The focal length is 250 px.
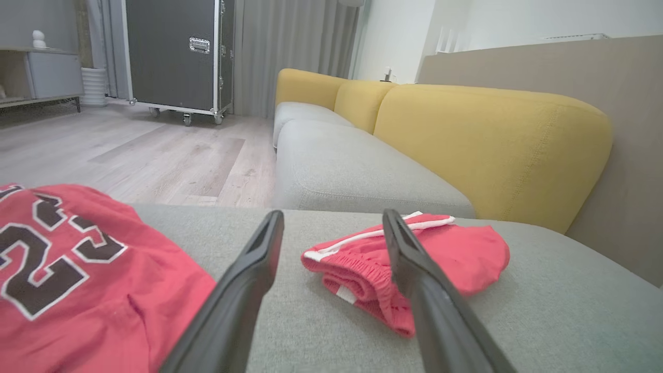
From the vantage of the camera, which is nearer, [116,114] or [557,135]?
[557,135]

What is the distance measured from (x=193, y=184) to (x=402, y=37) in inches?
75.91

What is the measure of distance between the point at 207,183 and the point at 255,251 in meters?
1.372

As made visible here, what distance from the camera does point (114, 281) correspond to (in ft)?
0.667

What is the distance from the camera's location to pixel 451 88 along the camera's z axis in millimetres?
1080

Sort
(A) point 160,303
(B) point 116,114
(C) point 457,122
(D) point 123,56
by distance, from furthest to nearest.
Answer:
(D) point 123,56 > (B) point 116,114 > (C) point 457,122 > (A) point 160,303

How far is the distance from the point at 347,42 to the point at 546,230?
11.351 ft

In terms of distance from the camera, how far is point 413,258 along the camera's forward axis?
7.7cm

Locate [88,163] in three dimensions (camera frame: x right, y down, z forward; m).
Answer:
(-1.267, -0.180, 1.263)

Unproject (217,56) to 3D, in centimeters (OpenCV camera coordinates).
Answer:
(-98.5, -122.1, 214.7)

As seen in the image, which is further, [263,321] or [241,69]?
[241,69]

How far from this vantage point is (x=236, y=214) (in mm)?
385

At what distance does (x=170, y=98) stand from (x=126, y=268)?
2.510 meters

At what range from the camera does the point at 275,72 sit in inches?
127.99

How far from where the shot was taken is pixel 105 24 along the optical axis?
263.4cm

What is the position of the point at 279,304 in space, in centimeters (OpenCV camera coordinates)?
(-4.8, 9.8, 23.1)

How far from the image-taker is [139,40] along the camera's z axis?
1.953 m

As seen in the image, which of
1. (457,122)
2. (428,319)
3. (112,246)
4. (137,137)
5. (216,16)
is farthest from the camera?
(216,16)

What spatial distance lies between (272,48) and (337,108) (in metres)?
1.386

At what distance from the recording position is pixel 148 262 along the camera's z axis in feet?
0.738

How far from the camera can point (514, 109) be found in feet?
2.386

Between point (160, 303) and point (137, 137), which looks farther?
point (137, 137)

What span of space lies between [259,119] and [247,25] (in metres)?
1.123
